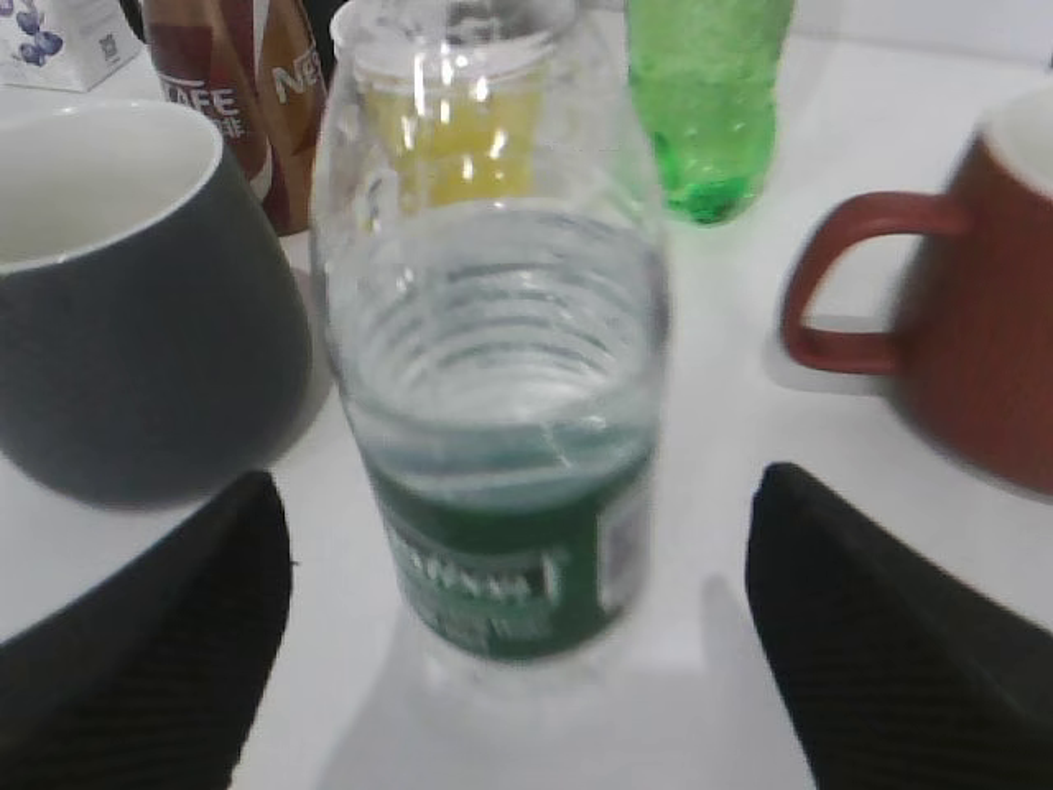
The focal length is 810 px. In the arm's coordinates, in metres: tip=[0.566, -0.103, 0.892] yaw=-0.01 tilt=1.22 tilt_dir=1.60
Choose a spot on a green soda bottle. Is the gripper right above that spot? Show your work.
Green soda bottle: at (703, 56)
Going straight down, the gripper lands at: (541, 644)
Gap right in the picture ≈ 0.057 m
Gap up in the picture ≈ 0.173 m
Picture right, in the arm's axes = (cos(yaw), sin(yaw)) = (cos(-0.01), sin(-0.01)) = (1.000, -0.010)
Picture up, in the arm's axes = (-sin(yaw), cos(yaw)) = (0.010, 1.000)
Move = gap right · picture right + gap up · picture up = 0.057 · (1.000, -0.010) + 0.173 · (0.010, 1.000) = (0.059, 0.172) m
Goal = tip + move = (0.566, -0.103) + (0.059, 0.172) = (0.625, 0.069) m
Length of the move = √(0.059² + 0.172²) = 0.182 m
Lined up (within 0.02 m)? 0.182 ≥ 0.02, so no
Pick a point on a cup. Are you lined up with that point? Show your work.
Cup: at (155, 341)
Going straight down, the gripper lands at: (541, 644)
Gap right in the picture ≈ -0.079 m
Gap up in the picture ≈ 0.061 m
Picture right, in the arm's axes = (cos(yaw), sin(yaw)) = (cos(-0.01), sin(-0.01)) = (1.000, -0.010)
Picture up, in the arm's axes = (-sin(yaw), cos(yaw)) = (0.010, 1.000)
Move = gap right · picture right + gap up · picture up = -0.079 · (1.000, -0.010) + 0.061 · (0.010, 1.000) = (-0.078, 0.062) m
Goal = tip + move = (0.566, -0.103) + (-0.078, 0.062) = (0.488, -0.041) m
Length of the move = √((-0.078)² + 0.062²) = 0.100 m
Lined up (within 0.02 m)? 0.100 ≥ 0.02, so no
